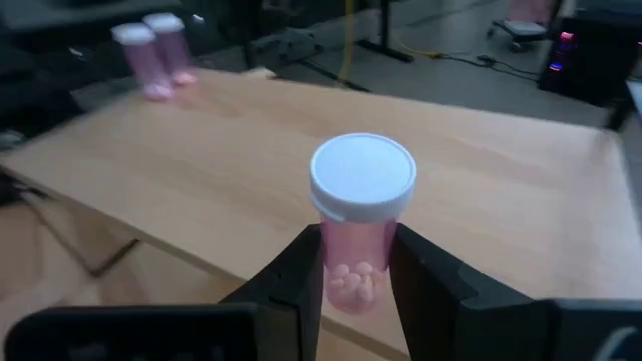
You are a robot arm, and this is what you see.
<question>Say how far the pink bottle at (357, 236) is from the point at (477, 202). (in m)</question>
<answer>0.115 meters</answer>
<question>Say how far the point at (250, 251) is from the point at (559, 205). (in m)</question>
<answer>0.161 meters</answer>
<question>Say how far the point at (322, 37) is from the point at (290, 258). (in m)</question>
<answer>3.781 meters</answer>
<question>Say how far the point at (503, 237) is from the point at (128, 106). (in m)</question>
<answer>0.318 meters</answer>
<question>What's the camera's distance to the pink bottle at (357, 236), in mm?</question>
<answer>86 millimeters</answer>
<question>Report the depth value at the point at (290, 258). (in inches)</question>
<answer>3.1 inches</answer>
